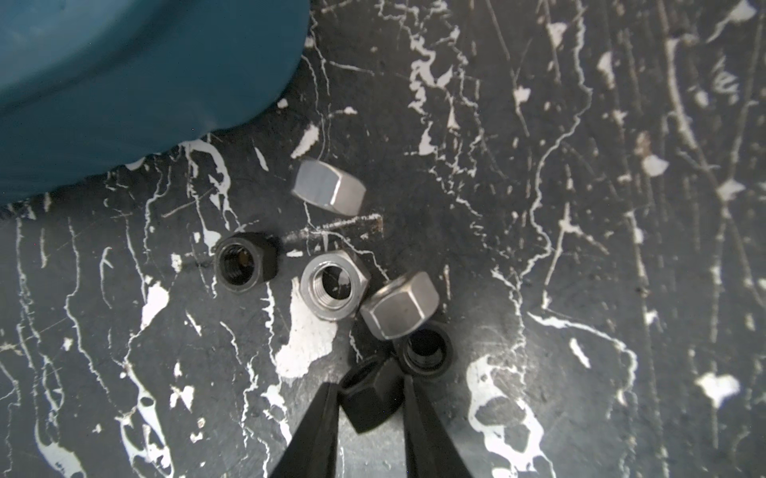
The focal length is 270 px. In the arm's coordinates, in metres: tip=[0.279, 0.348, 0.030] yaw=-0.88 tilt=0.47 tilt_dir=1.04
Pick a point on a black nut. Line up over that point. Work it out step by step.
Black nut: at (373, 382)
Where the gripper would land: (373, 394)
Error right in the image: about 0.001 m
Error up in the image: about 0.008 m
Image right, in the arm's axes = (cos(yaw), sin(yaw)) = (cos(-0.88), sin(-0.88)) = (0.637, -0.771)
Image up, in the arm's axes = (-sin(yaw), cos(yaw)) = (0.771, 0.637)
Move = error right * image right + error up * image up = 0.001 * (0.637, -0.771) + 0.008 * (0.771, 0.637) = (0.007, 0.004) m
New position = tip + move = (0.279, 0.348) + (0.007, 0.004) = (0.286, 0.352) m
Length of the move = sqrt(0.007^2 + 0.004^2) = 0.008 m
Already lined up (within 0.02 m)? 0.008 < 0.02, so yes
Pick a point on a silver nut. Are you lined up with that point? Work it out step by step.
Silver nut: at (397, 309)
Where the gripper would land: (373, 394)
Error right in the image: about 0.009 m
Error up in the image: about 0.030 m
Image right, in the arm's axes = (cos(yaw), sin(yaw)) = (cos(-0.88), sin(-0.88)) = (0.637, -0.771)
Image up, in the arm's axes = (-sin(yaw), cos(yaw)) = (0.771, 0.637)
Move = error right * image right + error up * image up = 0.009 * (0.637, -0.771) + 0.030 * (0.771, 0.637) = (0.029, 0.012) m
New position = tip + move = (0.279, 0.348) + (0.029, 0.012) = (0.308, 0.360) m
Length of the move = sqrt(0.029^2 + 0.012^2) = 0.031 m
Lined up (within 0.02 m)? 0.031 >= 0.02, so no
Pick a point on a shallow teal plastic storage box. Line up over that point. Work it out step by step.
Shallow teal plastic storage box: at (123, 77)
Where the gripper would land: (373, 394)
Error right in the image: about -0.048 m
Error up in the image: about 0.085 m
Image right, in the arm's axes = (cos(yaw), sin(yaw)) = (cos(-0.88), sin(-0.88)) = (0.637, -0.771)
Image up, in the arm's axes = (-sin(yaw), cos(yaw)) = (0.771, 0.637)
Move = error right * image right + error up * image up = -0.048 * (0.637, -0.771) + 0.085 * (0.771, 0.637) = (0.035, 0.091) m
New position = tip + move = (0.279, 0.348) + (0.035, 0.091) = (0.314, 0.439) m
Length of the move = sqrt(0.035^2 + 0.091^2) = 0.097 m
Already lined up (within 0.02 m)? 0.097 >= 0.02, so no
